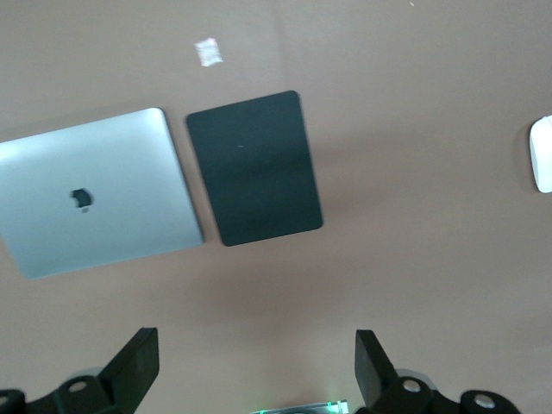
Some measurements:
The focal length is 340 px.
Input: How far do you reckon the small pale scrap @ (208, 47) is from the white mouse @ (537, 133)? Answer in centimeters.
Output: 47.0 cm.
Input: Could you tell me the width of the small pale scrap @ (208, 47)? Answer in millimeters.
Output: 29 mm.
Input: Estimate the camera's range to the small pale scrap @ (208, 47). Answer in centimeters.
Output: 43.7 cm.
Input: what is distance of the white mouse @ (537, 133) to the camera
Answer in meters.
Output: 0.466 m.
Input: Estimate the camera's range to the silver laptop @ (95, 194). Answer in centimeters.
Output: 49.3 cm.
